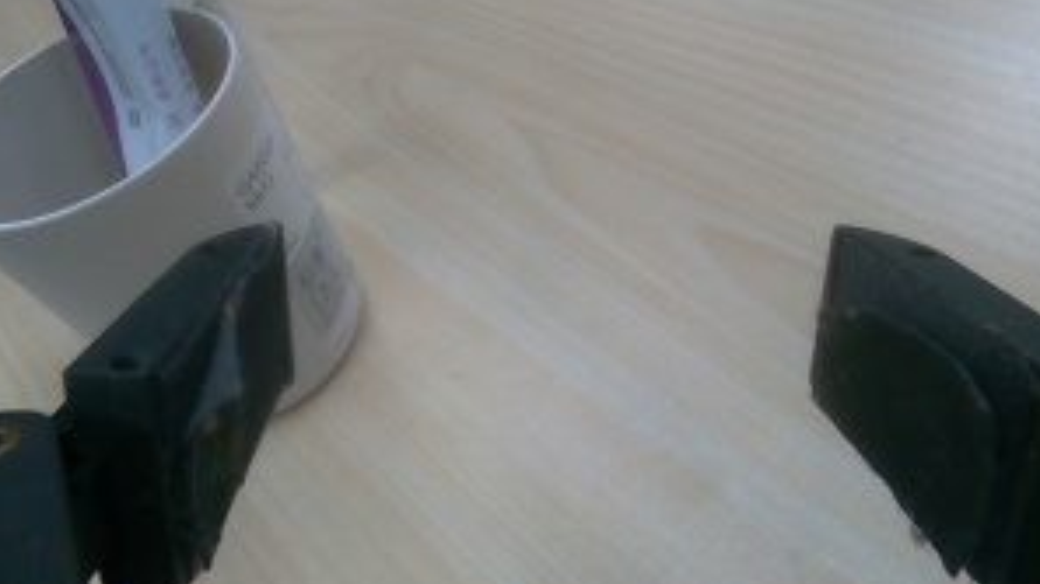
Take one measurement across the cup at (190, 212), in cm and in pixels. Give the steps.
Physical span ≈ 6.6 cm
Opposite edges: (39, 295), (294, 157)
Apparent span = √((294 − 39)² + (295 − 157)²) = 290 px
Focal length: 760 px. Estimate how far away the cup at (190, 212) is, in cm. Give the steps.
Distance from the camera = focal length × physical span / apparent span = 760 × 6.6 / 290 = 17.3 cm
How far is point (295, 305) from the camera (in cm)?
20.5
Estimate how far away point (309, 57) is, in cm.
34.6
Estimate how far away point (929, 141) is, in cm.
23.8
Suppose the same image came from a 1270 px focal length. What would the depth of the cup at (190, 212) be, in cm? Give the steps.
Distance from the camera = focal length × physical span / apparent span = 1270 × 6.6 / 290 = 28.9 cm
